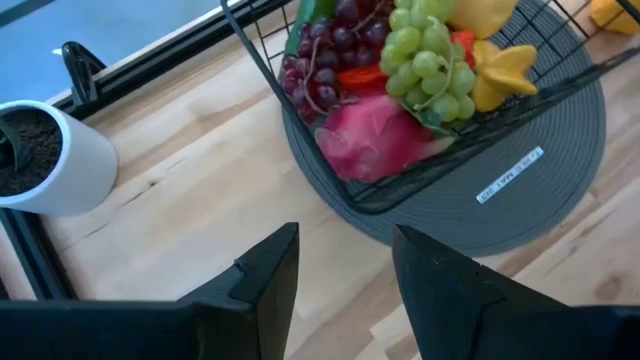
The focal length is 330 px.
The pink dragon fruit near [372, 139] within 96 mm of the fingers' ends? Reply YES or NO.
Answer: NO
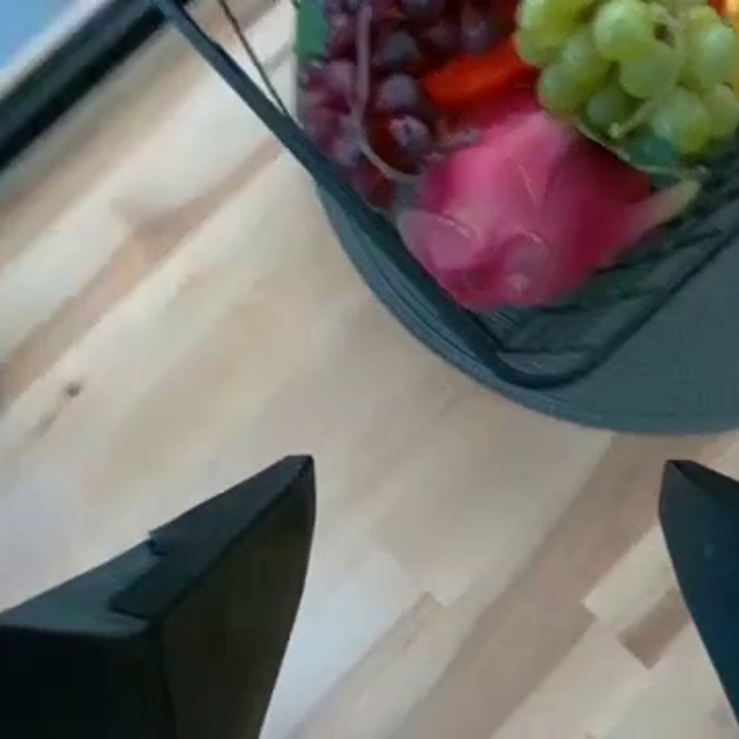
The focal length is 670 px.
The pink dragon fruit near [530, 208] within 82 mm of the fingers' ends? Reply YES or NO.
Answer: NO
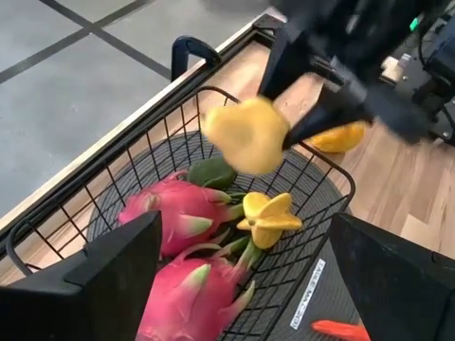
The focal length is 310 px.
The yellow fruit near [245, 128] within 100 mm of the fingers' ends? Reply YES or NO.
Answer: NO
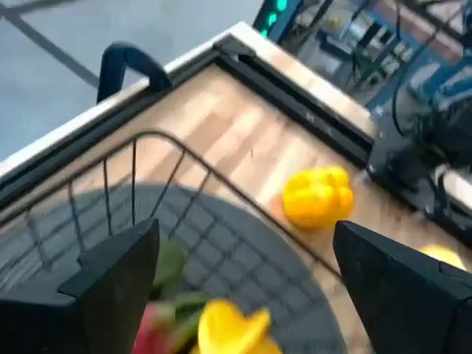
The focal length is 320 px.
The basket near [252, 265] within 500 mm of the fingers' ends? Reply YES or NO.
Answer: YES
